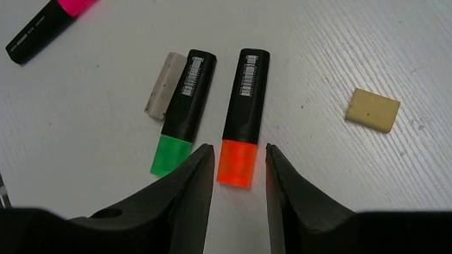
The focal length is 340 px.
Question: What depth does the camera see the green-capped highlighter seen at <182, 117> at?
Answer: The camera is 26.3 cm from the green-capped highlighter seen at <182, 117>.

Question: What depth does the camera see the tiny tan block seen at <375, 111> at?
Answer: The camera is 23.5 cm from the tiny tan block seen at <375, 111>.

Question: What depth does the camera see the pink-capped highlighter seen at <60, 13> at?
Answer: The camera is 31.0 cm from the pink-capped highlighter seen at <60, 13>.

Question: What depth does the camera see the orange-capped highlighter seen at <240, 136> at?
Answer: The camera is 25.0 cm from the orange-capped highlighter seen at <240, 136>.

